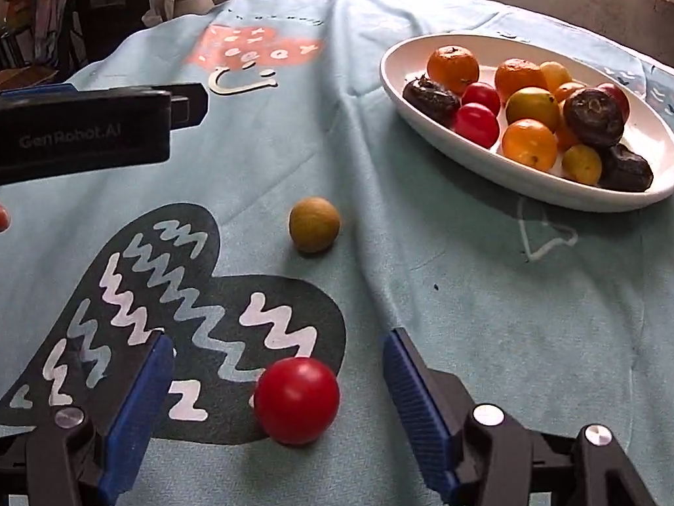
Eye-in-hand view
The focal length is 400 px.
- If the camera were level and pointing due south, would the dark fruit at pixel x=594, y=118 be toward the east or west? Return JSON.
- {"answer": "west"}
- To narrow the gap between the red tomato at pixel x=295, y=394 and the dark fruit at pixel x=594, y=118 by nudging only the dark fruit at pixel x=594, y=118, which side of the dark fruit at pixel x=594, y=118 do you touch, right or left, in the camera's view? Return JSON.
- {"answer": "right"}
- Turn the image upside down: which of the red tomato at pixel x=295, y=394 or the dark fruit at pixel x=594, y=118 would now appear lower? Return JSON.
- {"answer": "the dark fruit"}
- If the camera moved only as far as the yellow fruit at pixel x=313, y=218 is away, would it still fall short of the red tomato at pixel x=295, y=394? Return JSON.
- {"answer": "no"}
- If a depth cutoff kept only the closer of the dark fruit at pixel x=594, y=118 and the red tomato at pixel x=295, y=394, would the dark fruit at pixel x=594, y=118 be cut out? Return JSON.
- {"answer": "yes"}
